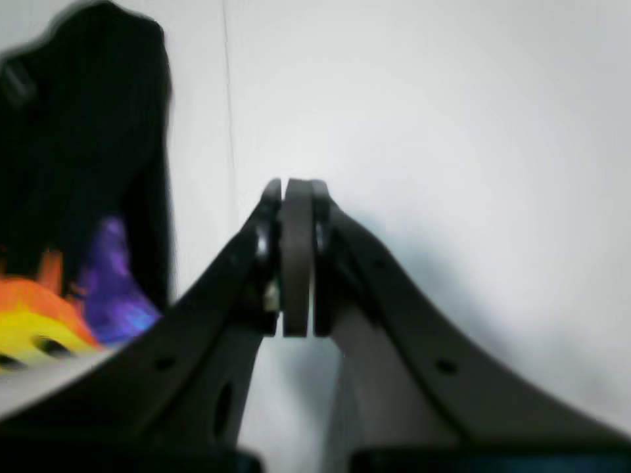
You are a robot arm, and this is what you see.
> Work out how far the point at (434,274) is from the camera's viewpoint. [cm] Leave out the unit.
20.1
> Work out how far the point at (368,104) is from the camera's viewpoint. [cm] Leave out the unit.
22.8
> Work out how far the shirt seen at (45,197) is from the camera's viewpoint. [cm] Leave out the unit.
23.6
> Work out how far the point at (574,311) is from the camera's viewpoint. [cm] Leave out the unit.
18.9
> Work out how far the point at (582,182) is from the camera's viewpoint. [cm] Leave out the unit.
19.9
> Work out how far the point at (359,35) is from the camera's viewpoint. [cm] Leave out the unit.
23.8
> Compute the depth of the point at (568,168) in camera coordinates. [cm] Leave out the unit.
20.1
